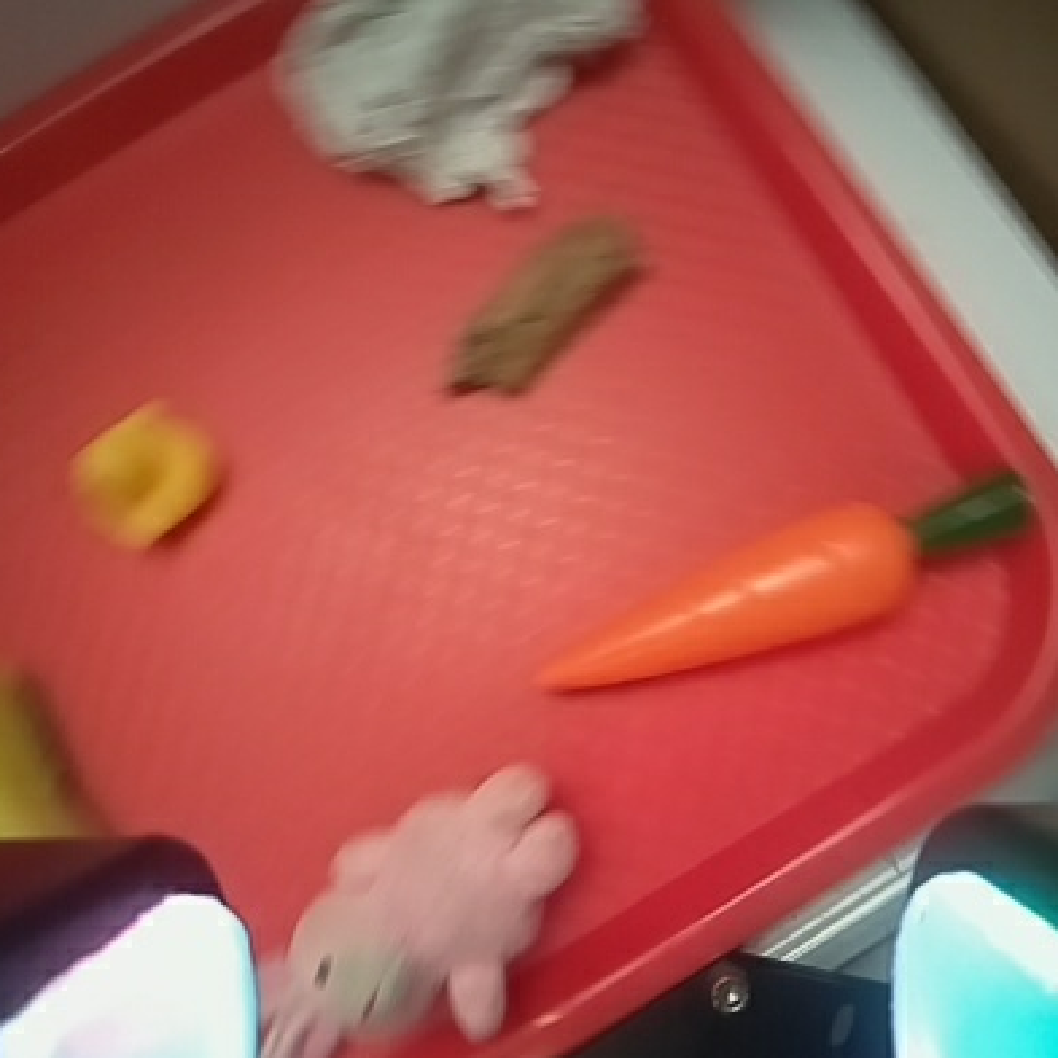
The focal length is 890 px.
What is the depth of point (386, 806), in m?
0.23
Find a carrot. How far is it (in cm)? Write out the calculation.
Pixel: (760, 590)
Endpoints: (546, 688), (1025, 496)
Apparent size = √((1025 - 546)² + (688 - 496)²) = 516 px
Actual size ≈ 12.7 cm
Distance = focal length · actual size / apparent size = 890 · 12.7 / 516 = 21.9 cm
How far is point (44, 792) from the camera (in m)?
0.22
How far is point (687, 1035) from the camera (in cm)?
20.7
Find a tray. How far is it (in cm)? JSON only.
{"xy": [908, 359], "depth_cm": 23.4}
